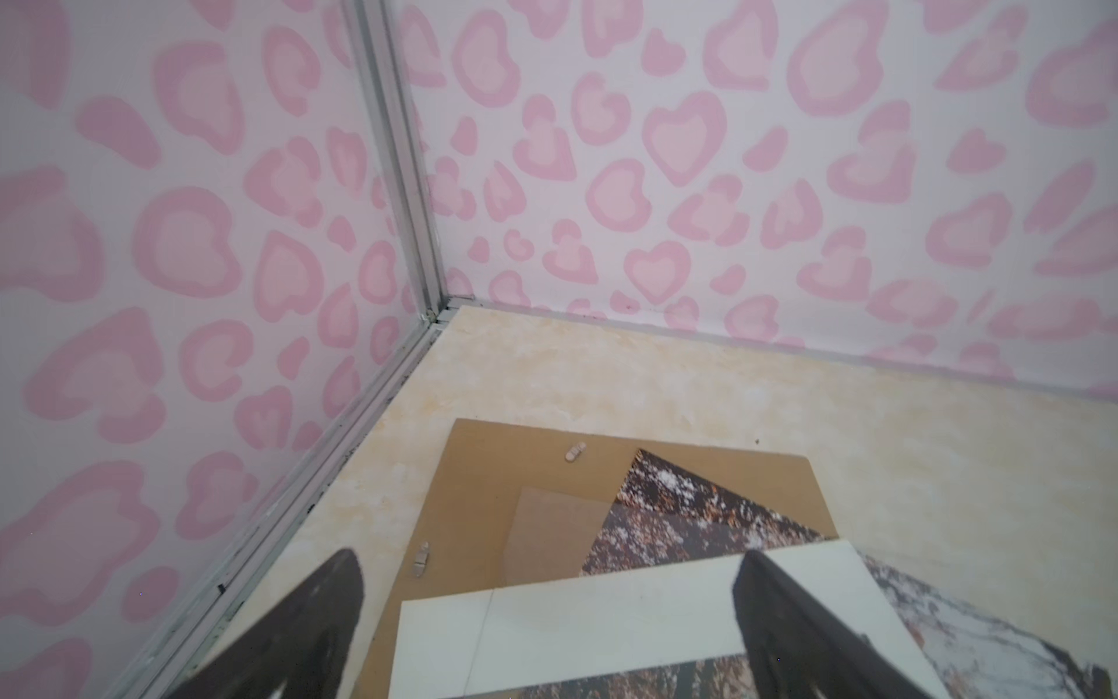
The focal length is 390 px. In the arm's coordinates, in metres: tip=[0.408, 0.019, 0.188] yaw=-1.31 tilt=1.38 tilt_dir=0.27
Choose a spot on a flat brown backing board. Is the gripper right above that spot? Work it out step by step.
Flat brown backing board: pixel (478, 484)
Where the gripper would land: below the picture
Error right in the picture ≈ -0.052 m
Error up in the picture ≈ 0.146 m
Picture right, in the arm's axes = (cos(yaw), sin(yaw)) = (cos(-1.31), sin(-1.31)) = (0.258, -0.966)
Picture up, in the arm's axes = (-sin(yaw), cos(yaw)) = (0.966, 0.258)
Move = error right × picture right + error up × picture up = -0.052 × (0.258, -0.966) + 0.146 × (0.966, 0.258) = (0.128, 0.088) m
New position = tip + move = (0.408, 0.019) + (0.128, 0.088) = (0.536, 0.107) m
Length of the move = √(0.128² + 0.088²) = 0.155 m
Lined up (within 0.02 m)? 0.155 ≥ 0.02, so no
